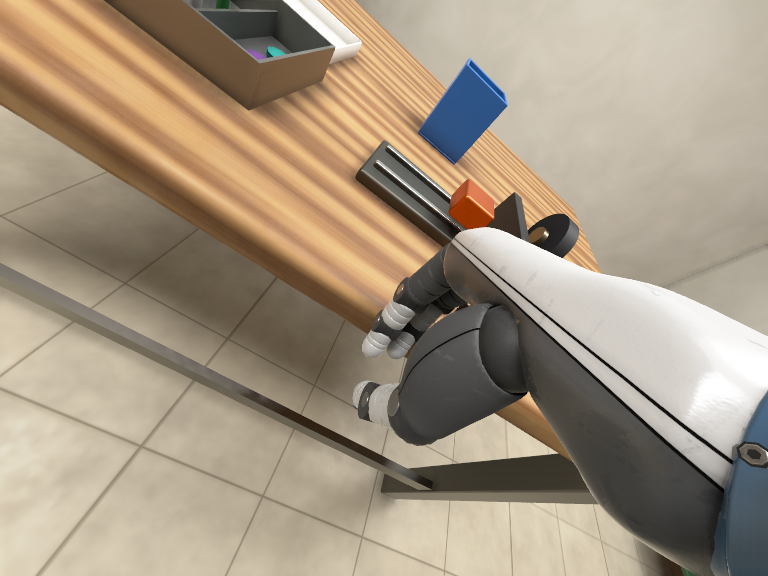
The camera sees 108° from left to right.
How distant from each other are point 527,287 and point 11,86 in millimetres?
360

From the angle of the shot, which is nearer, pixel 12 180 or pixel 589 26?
pixel 12 180

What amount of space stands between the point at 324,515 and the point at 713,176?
3321 mm

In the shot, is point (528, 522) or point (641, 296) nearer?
point (641, 296)

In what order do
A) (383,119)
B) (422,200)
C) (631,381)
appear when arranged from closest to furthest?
(631,381) < (422,200) < (383,119)

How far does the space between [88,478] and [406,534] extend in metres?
0.901

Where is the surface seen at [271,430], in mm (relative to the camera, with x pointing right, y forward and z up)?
(-354, 884, -448)

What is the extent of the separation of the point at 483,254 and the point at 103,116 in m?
0.293

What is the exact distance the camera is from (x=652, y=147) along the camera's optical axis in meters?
2.095

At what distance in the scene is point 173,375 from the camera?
819 mm

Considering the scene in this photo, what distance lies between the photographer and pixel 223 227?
0.792ft

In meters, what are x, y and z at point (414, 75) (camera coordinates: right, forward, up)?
(0.085, 0.786, 0.593)

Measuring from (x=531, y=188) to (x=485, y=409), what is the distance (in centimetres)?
95.0

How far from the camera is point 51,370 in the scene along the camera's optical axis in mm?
692

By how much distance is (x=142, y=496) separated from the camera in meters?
0.671

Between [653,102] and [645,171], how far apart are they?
0.496 meters

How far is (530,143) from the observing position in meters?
2.275

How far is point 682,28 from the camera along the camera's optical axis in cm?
168.3

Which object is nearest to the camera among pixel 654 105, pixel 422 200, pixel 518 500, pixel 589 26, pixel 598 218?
pixel 422 200

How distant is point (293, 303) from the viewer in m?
1.151

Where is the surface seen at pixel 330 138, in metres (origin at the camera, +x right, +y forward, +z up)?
(-0.071, 0.373, 0.198)

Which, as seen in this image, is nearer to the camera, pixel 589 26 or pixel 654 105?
pixel 589 26

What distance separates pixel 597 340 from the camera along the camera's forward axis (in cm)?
7.2
